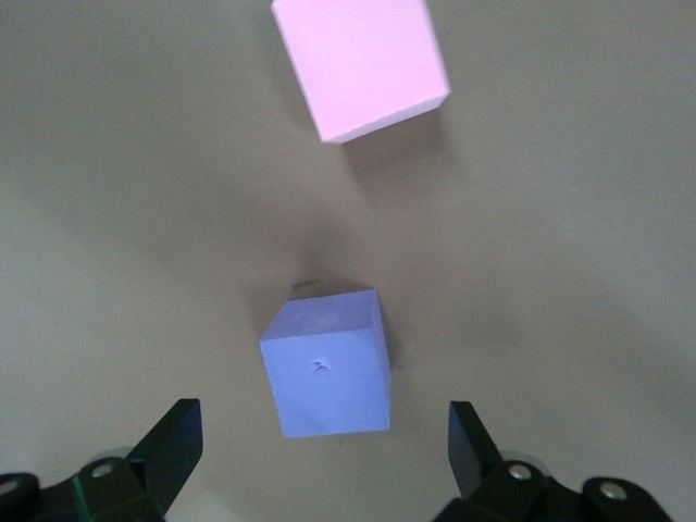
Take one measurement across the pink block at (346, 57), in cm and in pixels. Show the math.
True size ≈ 6.0 cm
Edge pixels: (297, 75), (432, 26)
Apparent size = √((432 − 297)² + (75 − 26)²) = 144 px
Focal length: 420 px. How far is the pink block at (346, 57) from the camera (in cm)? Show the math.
Distance from the camera = focal length × true size ÷ apparent size = 420 × 6.0 ÷ 144 = 17.5 cm
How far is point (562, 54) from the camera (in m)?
0.222
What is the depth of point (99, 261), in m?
0.279
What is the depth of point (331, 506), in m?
0.313
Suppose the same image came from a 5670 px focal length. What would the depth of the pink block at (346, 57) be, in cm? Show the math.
Distance from the camera = focal length × true size ÷ apparent size = 5670 × 6.0 ÷ 144 = 236.2 cm
